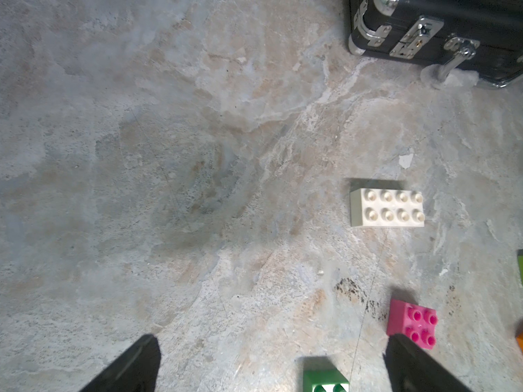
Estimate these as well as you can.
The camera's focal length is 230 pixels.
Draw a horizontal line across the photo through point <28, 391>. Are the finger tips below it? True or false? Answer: False.
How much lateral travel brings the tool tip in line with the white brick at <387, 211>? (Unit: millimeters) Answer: Roughly 101 millimeters right.
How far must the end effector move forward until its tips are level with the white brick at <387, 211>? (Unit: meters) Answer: About 0.121 meters along the axis.
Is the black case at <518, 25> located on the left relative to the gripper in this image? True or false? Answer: False
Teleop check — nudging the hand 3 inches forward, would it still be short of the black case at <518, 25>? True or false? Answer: True
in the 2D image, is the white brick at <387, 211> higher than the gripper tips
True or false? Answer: True.
